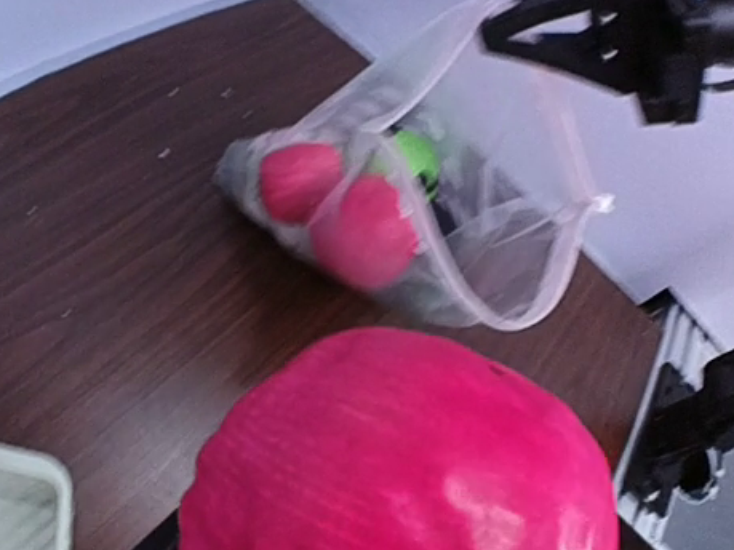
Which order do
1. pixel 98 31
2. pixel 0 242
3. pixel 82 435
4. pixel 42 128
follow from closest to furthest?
1. pixel 82 435
2. pixel 0 242
3. pixel 42 128
4. pixel 98 31

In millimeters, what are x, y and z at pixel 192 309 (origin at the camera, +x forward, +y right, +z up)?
(411, -138, -28)

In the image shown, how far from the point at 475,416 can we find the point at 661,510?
56.4 centimetres

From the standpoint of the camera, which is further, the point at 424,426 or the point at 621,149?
the point at 621,149

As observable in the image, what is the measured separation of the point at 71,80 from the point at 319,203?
33.0cm

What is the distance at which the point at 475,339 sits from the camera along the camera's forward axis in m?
0.508

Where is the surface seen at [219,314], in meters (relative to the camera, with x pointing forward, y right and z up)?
(0.419, -0.117, -0.032)

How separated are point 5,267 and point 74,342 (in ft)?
0.285

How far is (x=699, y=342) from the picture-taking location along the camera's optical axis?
655 millimetres

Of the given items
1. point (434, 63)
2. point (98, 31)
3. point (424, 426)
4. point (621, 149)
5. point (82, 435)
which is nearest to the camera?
point (424, 426)

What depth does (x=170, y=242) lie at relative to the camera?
43.1 centimetres

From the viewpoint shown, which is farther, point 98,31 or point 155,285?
point 98,31

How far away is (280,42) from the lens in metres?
0.618

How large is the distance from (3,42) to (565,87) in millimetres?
629

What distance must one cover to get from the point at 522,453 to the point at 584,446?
0.013m

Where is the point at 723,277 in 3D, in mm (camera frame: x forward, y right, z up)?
(613, 478, -8)

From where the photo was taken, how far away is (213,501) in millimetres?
65

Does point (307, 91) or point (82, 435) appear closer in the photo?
point (82, 435)

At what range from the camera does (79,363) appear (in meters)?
0.353

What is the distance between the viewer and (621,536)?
0.219 feet

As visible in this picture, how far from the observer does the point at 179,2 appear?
578 millimetres

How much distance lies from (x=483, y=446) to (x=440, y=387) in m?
0.010

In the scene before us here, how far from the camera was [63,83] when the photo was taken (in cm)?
46.1
